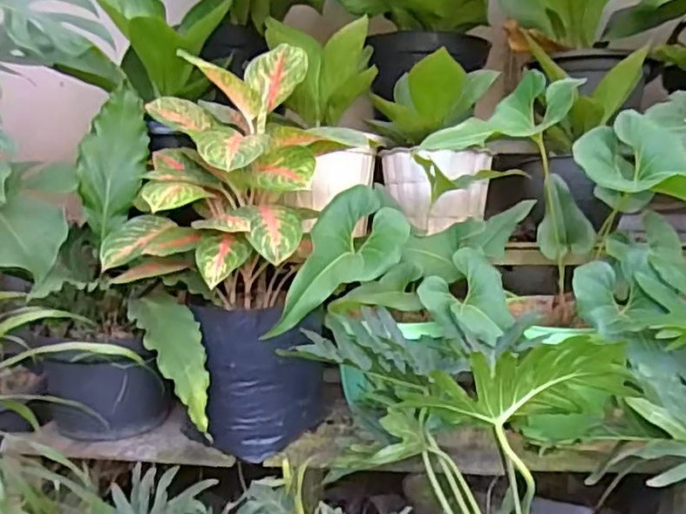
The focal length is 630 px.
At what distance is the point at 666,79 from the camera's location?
1.71 metres

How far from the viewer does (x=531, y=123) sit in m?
1.03

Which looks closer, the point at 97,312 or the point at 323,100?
the point at 97,312

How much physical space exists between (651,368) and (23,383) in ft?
3.98

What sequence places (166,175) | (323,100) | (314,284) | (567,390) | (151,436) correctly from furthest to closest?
(323,100), (151,436), (166,175), (314,284), (567,390)

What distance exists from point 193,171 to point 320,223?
0.818 feet

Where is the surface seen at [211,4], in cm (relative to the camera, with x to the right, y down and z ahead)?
(-29.0, -55.8, 139.9)

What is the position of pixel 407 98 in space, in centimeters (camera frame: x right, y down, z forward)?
(14.8, -36.3, 142.0)

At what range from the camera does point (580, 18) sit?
5.262 feet

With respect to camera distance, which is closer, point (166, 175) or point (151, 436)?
point (166, 175)

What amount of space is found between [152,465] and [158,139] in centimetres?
63.1

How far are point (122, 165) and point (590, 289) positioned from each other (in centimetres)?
84.2

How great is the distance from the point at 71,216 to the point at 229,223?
43.3 cm

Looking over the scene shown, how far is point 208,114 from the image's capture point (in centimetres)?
115.2

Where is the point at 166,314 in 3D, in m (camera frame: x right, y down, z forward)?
(-0.285, 0.093, 1.030)

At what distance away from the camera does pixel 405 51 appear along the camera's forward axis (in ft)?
5.51

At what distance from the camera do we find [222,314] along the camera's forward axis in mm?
1032

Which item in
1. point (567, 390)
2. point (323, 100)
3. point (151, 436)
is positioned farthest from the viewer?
point (323, 100)

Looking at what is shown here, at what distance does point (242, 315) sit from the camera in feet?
3.38

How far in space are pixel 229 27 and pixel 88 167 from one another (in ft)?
2.63

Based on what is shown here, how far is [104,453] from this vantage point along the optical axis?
1.09 meters

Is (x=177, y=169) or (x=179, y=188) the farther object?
(x=177, y=169)

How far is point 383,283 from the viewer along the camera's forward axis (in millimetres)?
1038
